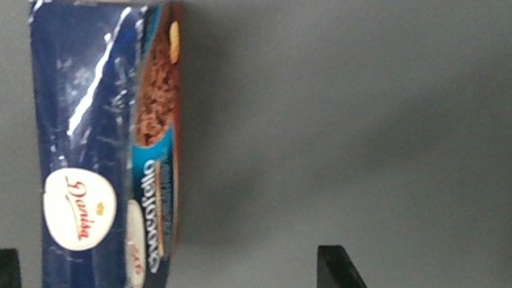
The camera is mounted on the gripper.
- Say how the jaws should travel, in their own frame, to arrive at the box @ (106, 54).
- left: 0.018 meters, up: 0.062 meters, forward: 0.006 meters
